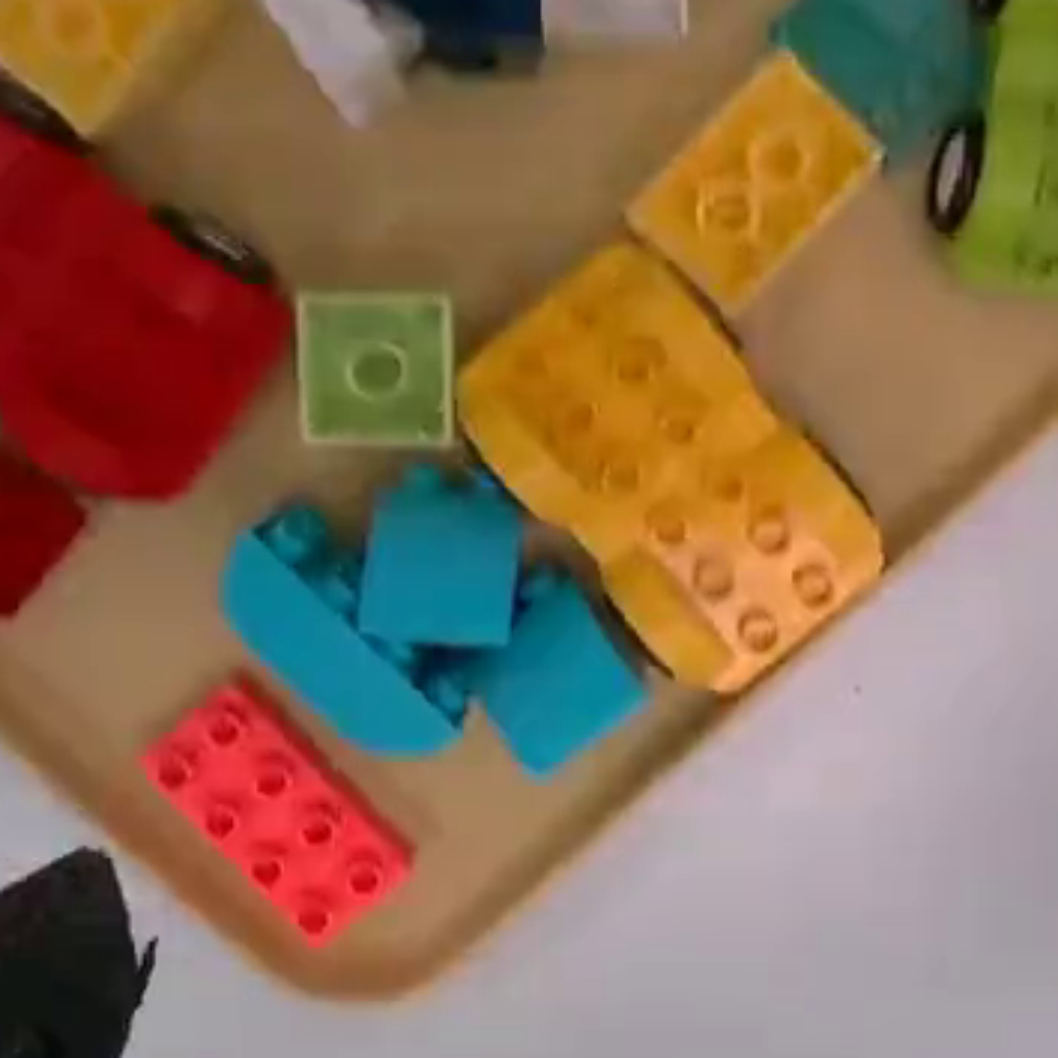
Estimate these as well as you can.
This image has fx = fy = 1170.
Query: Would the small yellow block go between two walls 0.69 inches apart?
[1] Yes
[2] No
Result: [2]
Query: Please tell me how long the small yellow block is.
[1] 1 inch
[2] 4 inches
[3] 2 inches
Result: [3]
